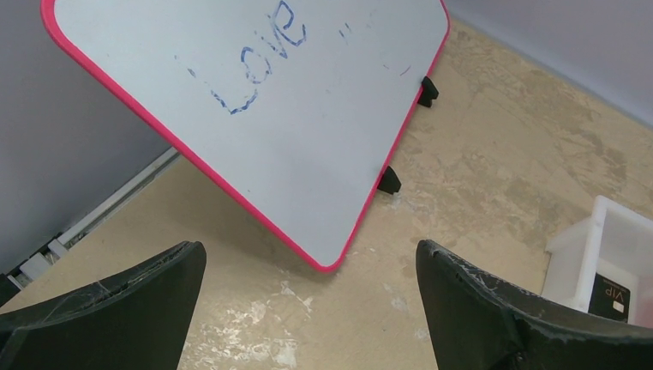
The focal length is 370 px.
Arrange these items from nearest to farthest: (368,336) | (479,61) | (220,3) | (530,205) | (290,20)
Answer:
(220,3), (290,20), (368,336), (530,205), (479,61)

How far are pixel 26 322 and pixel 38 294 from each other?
1.148 feet

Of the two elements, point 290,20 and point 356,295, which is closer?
point 290,20

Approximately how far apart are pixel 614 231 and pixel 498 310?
390 mm

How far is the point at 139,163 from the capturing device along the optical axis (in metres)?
0.43

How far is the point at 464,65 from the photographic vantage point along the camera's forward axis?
1.799 feet

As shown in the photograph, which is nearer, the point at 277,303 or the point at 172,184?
the point at 277,303

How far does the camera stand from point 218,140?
268 millimetres

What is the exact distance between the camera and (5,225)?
346mm

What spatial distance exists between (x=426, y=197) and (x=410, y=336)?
6.13 inches

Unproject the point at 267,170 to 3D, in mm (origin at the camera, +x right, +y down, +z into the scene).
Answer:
(-48, -12, 299)

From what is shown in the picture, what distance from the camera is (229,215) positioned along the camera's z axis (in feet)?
1.29

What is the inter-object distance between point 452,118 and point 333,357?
1.102 feet

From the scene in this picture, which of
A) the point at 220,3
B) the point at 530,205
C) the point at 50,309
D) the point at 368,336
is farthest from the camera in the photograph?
the point at 530,205

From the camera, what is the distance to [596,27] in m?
0.52

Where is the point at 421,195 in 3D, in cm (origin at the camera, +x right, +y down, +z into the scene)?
(11.1, 1.2, 43.1)

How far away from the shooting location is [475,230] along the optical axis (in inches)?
16.44

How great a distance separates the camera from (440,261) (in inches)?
4.71

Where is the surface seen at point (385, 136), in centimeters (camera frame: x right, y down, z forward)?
(6.6, -5.5, 41.4)

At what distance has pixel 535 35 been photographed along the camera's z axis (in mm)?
573

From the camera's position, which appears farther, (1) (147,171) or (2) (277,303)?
(1) (147,171)

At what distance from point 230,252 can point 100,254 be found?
0.12 metres
